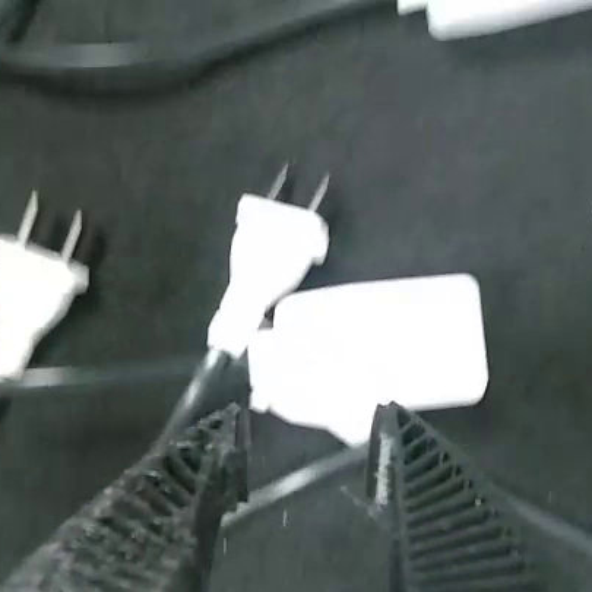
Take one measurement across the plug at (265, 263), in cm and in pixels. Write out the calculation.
Actual size: about 2.0 cm
Endpoints: (230, 255), (306, 273)
Size in pixels = sqrt((306 - 230)^2 + (273 - 255)^2) = 78 px
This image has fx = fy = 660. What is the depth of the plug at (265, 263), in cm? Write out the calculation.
Distance from the camera = focal length * actual size / size in pixels = 660 * 2.0 / 78 = 16.9 cm
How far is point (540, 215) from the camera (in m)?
0.177
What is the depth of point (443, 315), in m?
0.163
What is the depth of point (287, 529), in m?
0.189
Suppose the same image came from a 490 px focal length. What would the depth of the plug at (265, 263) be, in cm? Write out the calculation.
Distance from the camera = focal length * actual size / size in pixels = 490 * 2.0 / 78 = 12.6 cm
